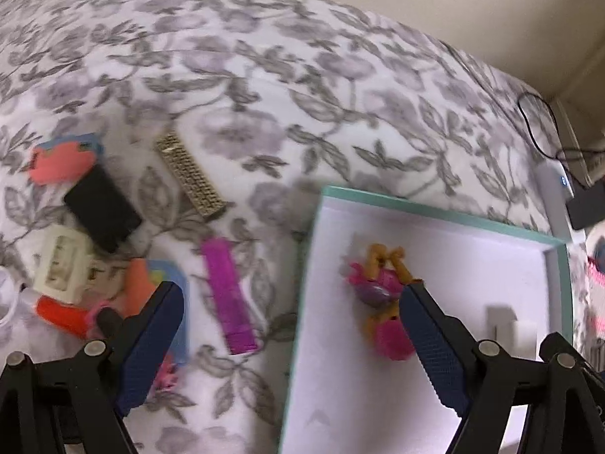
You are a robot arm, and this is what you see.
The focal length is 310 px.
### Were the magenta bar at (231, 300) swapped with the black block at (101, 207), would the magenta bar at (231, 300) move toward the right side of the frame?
no

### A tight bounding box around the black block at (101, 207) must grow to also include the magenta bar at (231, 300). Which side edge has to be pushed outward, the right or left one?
right

